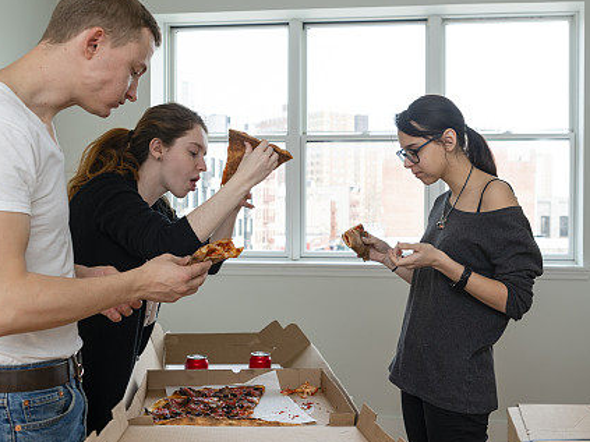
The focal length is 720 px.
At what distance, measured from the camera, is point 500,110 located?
3940 millimetres

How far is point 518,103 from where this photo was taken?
3.93 meters

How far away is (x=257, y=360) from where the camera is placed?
84.0 inches

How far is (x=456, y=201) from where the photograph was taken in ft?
6.35

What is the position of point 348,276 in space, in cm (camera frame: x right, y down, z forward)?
(30, 31, 394)

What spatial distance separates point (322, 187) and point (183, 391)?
2404mm

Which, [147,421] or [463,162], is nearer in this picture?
[147,421]

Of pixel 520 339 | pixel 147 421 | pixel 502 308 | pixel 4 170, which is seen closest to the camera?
pixel 4 170

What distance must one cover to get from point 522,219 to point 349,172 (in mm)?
2353

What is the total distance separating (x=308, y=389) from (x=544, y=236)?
2438 mm

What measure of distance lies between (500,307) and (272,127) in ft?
8.77

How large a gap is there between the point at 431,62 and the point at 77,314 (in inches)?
126

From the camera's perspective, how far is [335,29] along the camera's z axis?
13.7ft

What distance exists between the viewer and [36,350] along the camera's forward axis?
3.78 ft

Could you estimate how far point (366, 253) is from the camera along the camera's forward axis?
86.0 inches

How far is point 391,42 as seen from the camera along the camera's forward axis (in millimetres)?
4077

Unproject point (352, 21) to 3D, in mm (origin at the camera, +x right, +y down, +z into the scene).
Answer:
(333, -1149, 4122)

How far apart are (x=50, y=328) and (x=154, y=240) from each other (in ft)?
1.70

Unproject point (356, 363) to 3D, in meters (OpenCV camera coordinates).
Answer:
(0.34, 0.79, 3.93)

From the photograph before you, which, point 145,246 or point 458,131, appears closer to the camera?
point 145,246

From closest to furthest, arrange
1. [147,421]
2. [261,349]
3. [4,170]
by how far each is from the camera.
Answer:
[4,170] → [147,421] → [261,349]

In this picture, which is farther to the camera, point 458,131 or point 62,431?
point 458,131

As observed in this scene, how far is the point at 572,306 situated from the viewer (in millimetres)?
3648
